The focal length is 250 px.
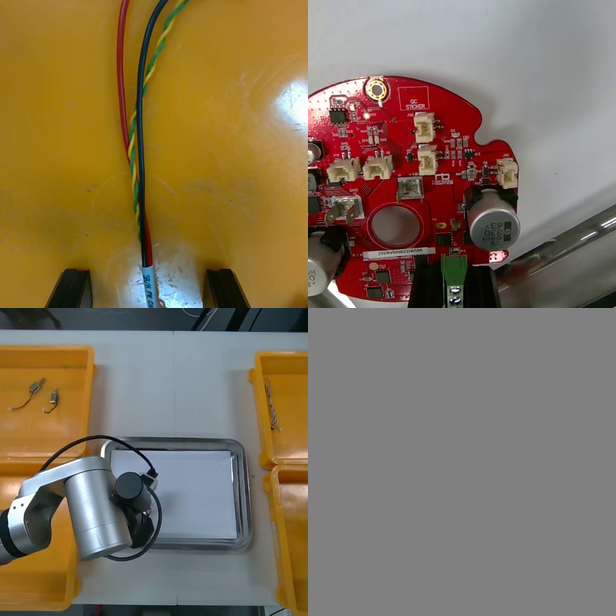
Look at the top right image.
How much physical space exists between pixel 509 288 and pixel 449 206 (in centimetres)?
5.7

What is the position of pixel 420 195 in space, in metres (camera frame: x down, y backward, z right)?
(0.015, -0.093, -0.015)

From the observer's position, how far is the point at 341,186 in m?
0.088

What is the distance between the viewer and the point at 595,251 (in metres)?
0.117

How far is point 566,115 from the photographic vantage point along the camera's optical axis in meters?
0.103

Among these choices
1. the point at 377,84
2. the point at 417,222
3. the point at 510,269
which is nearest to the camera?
the point at 377,84

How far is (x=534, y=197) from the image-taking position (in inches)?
4.55

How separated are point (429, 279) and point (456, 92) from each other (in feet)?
0.238

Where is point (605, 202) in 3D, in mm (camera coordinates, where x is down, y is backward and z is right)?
(24, -123, 70)

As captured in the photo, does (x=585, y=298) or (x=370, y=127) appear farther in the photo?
(x=585, y=298)

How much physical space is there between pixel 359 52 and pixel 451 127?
40 millimetres

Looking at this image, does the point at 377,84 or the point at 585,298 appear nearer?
the point at 377,84

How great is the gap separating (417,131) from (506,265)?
0.283 ft

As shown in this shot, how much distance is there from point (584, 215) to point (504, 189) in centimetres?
5.7

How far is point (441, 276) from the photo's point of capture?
0.324ft

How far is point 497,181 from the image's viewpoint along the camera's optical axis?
0.313 feet

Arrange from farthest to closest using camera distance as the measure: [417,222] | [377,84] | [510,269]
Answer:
[510,269], [417,222], [377,84]

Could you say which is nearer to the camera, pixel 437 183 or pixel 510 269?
pixel 437 183

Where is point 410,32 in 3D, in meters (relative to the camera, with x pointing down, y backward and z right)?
(-0.040, -0.084, -0.017)

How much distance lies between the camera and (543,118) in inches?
4.02

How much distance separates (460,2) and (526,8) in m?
0.023

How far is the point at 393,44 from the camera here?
8.4cm

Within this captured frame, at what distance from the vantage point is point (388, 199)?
3.63 inches
